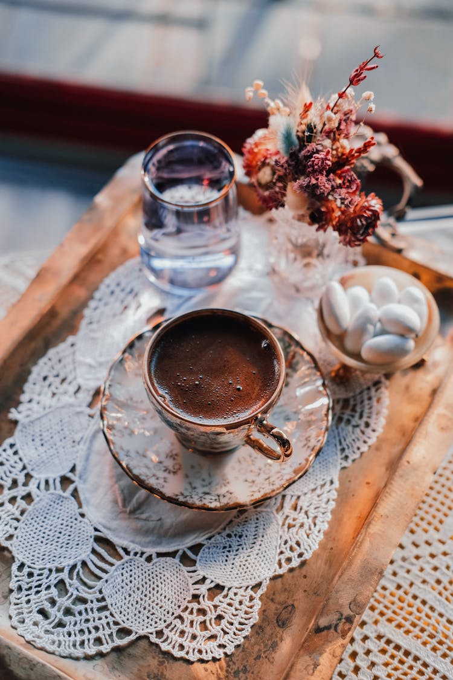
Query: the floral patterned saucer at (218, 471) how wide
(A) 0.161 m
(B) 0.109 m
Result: B
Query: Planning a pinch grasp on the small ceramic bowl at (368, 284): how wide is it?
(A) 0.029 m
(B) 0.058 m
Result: B
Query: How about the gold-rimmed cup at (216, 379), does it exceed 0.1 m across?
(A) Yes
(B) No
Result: B
